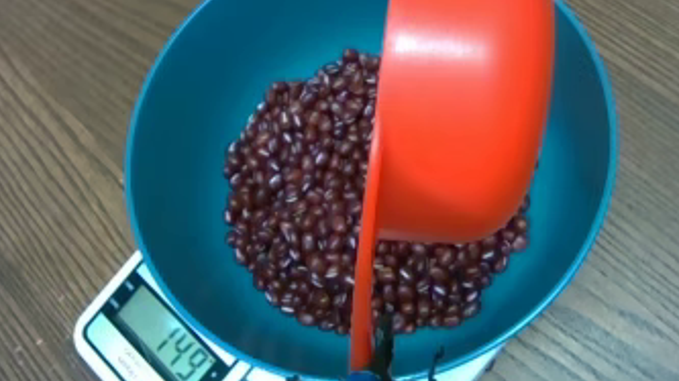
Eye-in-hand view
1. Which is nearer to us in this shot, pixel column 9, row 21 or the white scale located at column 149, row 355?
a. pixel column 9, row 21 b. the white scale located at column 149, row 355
b. the white scale located at column 149, row 355
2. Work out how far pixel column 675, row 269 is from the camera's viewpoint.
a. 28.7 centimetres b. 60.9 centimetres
a. 28.7 centimetres
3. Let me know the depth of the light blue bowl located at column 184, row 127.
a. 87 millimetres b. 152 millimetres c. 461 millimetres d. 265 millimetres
d. 265 millimetres
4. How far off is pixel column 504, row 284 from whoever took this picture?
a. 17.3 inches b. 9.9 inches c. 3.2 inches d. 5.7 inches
b. 9.9 inches
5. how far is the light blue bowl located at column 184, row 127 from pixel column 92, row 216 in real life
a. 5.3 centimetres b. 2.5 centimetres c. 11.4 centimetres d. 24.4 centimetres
c. 11.4 centimetres
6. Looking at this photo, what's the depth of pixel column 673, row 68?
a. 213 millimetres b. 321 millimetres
b. 321 millimetres
